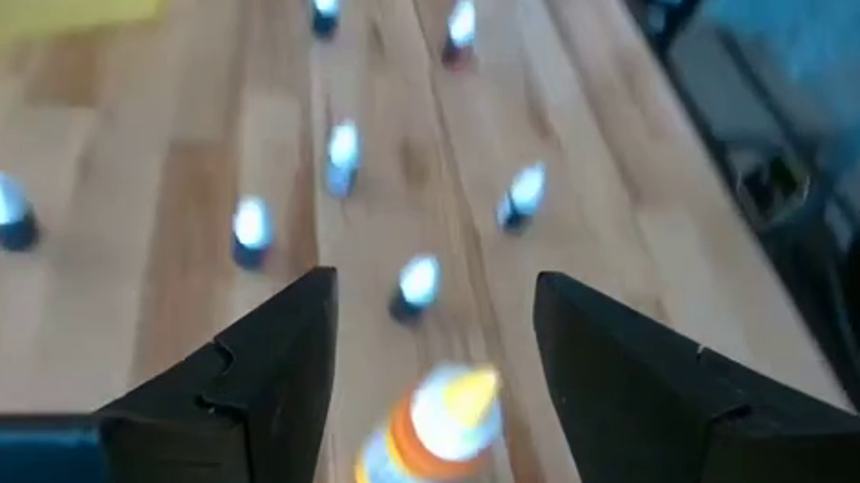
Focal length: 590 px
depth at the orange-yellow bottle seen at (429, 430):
19.6 centimeters.
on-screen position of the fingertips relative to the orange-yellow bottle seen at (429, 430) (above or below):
Above.
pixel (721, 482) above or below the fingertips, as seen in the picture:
Below.
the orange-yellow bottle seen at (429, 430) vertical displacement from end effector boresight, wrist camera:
Down: 8.4 centimeters.
